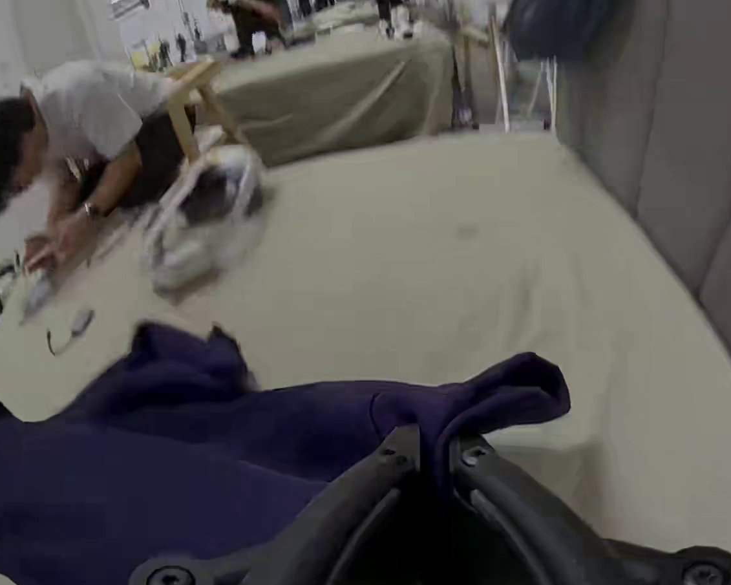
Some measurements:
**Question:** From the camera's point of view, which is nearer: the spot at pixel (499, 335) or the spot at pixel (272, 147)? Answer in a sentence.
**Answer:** When the spot at pixel (499, 335) and the spot at pixel (272, 147) are compared by distance to the camera, the closer is the spot at pixel (499, 335).

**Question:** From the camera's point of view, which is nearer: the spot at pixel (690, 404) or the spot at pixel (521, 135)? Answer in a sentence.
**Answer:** When the spot at pixel (690, 404) and the spot at pixel (521, 135) are compared by distance to the camera, the closer is the spot at pixel (690, 404).

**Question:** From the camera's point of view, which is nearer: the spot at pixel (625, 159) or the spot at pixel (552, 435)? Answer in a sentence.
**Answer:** When the spot at pixel (625, 159) and the spot at pixel (552, 435) are compared by distance to the camera, the closer is the spot at pixel (552, 435).

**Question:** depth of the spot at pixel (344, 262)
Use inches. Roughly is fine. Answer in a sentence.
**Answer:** The distance between the lens and the spot at pixel (344, 262) is 18 inches.

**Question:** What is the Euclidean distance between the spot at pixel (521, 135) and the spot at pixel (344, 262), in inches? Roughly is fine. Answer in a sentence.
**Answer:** Measured in 3D, the distance from the spot at pixel (521, 135) to the spot at pixel (344, 262) is 17 inches.

